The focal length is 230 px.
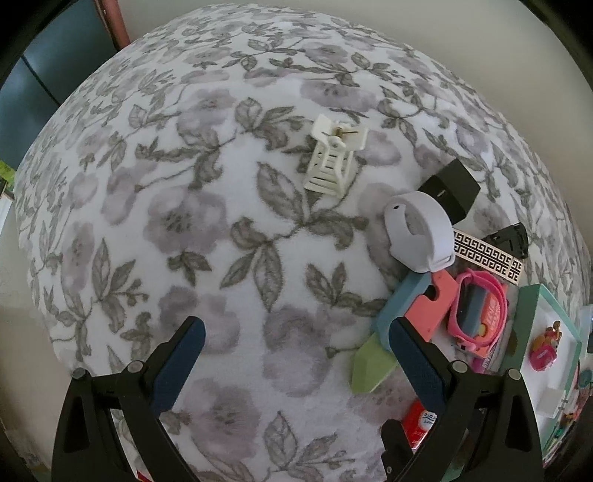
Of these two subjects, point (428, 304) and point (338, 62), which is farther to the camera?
point (338, 62)

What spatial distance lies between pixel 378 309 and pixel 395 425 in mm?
82

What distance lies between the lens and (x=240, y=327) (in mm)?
140

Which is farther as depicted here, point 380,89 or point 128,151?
point 380,89

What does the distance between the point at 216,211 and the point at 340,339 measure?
0.124m

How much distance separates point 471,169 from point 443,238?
0.152 meters

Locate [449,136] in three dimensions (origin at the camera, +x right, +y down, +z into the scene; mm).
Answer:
(171, -132, 186)

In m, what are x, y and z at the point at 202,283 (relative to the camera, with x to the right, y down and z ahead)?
(-0.063, 0.019, 0.145)

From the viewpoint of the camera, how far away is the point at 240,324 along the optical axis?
0.462 feet

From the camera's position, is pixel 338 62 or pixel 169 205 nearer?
pixel 169 205

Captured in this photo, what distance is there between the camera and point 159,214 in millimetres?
155

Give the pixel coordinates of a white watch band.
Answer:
[419, 232]

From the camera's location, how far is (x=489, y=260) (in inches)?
5.10

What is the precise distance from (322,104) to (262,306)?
188 mm

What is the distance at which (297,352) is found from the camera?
0.455 ft

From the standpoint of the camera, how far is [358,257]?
0.154 metres

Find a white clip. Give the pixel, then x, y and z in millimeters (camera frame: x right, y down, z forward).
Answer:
(334, 159), at (24, -60, 134)

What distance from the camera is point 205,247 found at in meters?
0.151

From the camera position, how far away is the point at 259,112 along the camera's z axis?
17.8 centimetres
